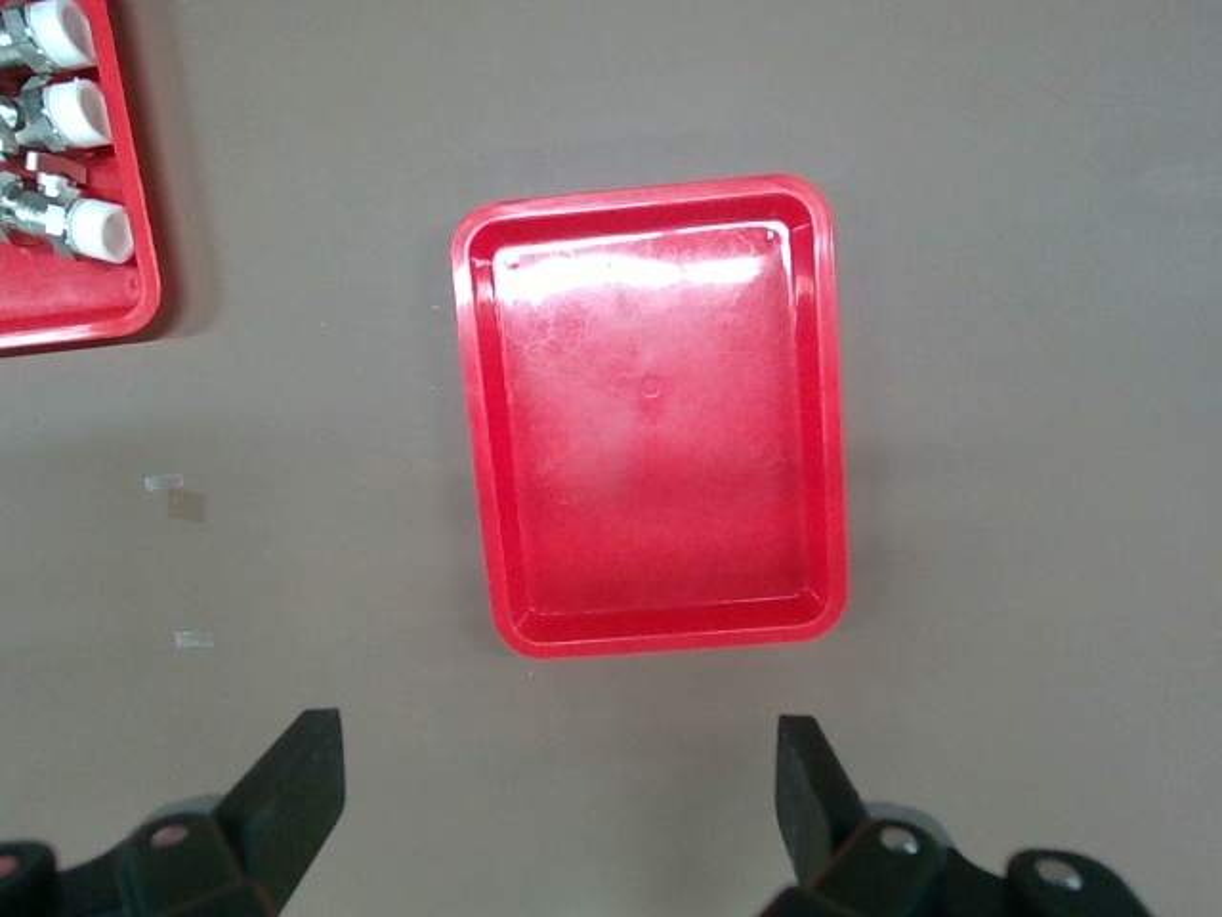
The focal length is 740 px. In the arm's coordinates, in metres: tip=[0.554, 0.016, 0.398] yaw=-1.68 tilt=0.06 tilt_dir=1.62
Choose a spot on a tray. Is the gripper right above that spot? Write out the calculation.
Tray: at (653, 409)
Going straight down, the gripper lands at: (625, 474)
Offset right in the picture ≈ 0.022 m
Offset up in the picture ≈ 0.049 m
Picture right, in the arm's axes = (cos(yaw), sin(yaw)) = (cos(-1.68), sin(-1.68)) = (-0.109, -0.994)
Picture up, in the arm's axes = (-sin(yaw), cos(yaw)) = (0.994, -0.109)
Move = offset right * picture right + offset up * picture up = 0.022 * (-0.109, -0.994) + 0.049 * (0.994, -0.109) = (0.046, -0.027) m
New position = tip + move = (0.554, 0.016) + (0.046, -0.027) = (0.600, -0.011) m
Distance to move = sqrt(0.046^2 + (-0.027)^2) = 0.053 m
Lined up (within 0.02 m)? 0.053 >= 0.02, so no
